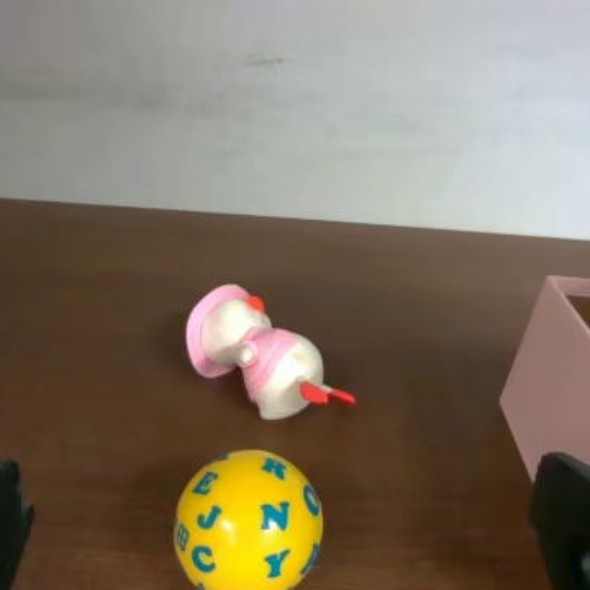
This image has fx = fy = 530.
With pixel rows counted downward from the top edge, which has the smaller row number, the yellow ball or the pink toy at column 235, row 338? The pink toy
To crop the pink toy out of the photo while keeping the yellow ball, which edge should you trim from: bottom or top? Top
